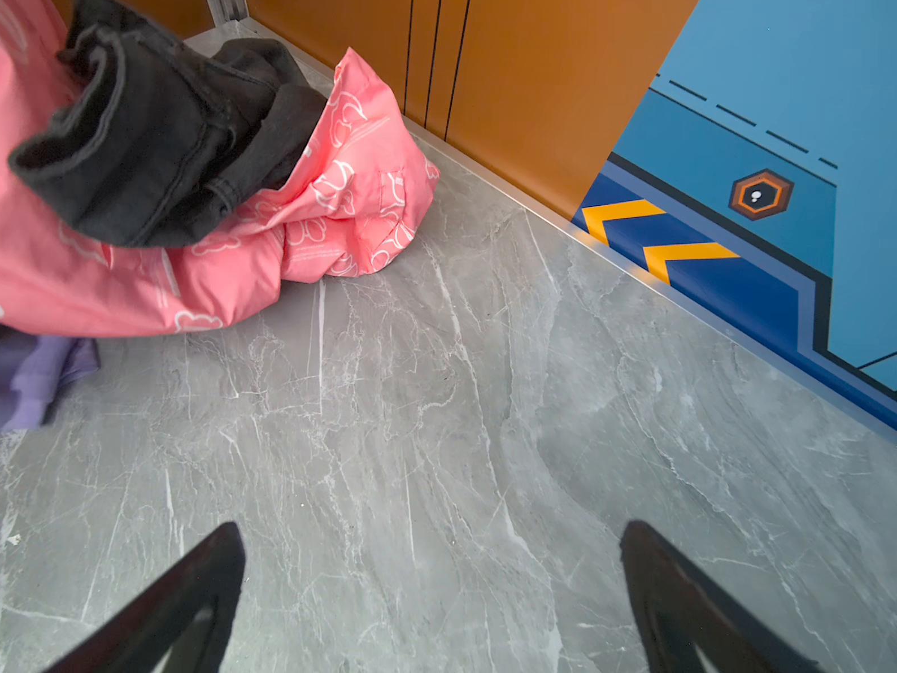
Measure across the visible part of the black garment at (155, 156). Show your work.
Real size ~ 13.4 cm
Edge pixels: (119, 245), (199, 54)
Apparent size = sqrt((199 - 119)**2 + (245 - 54)**2) = 207 px
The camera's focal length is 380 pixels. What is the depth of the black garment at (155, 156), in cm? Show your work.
Depth = focal length * real size / apparent size = 380 * 13.4 / 207 = 24.6 cm
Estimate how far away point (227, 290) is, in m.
0.283
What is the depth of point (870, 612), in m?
0.299
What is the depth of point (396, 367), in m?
0.345
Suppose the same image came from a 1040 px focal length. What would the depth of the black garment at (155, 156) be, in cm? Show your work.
Depth = focal length * real size / apparent size = 1040 * 13.4 / 207 = 67.3 cm
